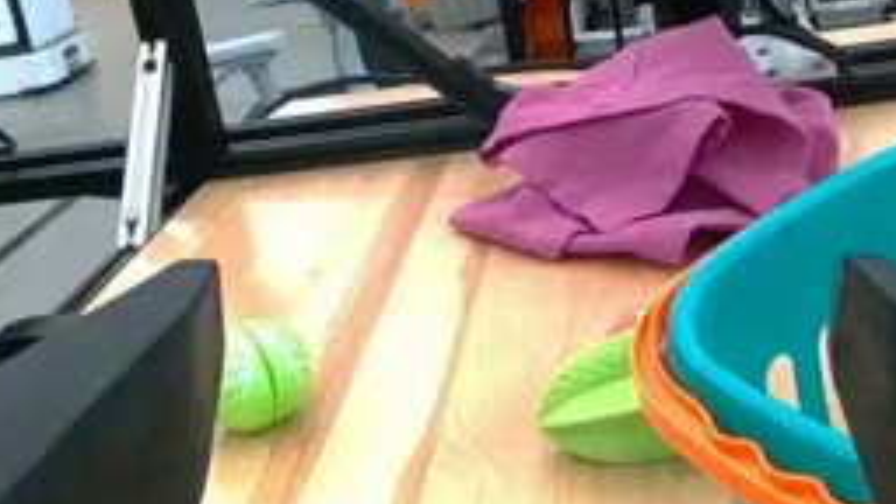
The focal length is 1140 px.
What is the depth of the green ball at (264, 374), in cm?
46.7
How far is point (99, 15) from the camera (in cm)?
527.1
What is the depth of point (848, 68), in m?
0.72
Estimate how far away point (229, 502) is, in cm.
43.6
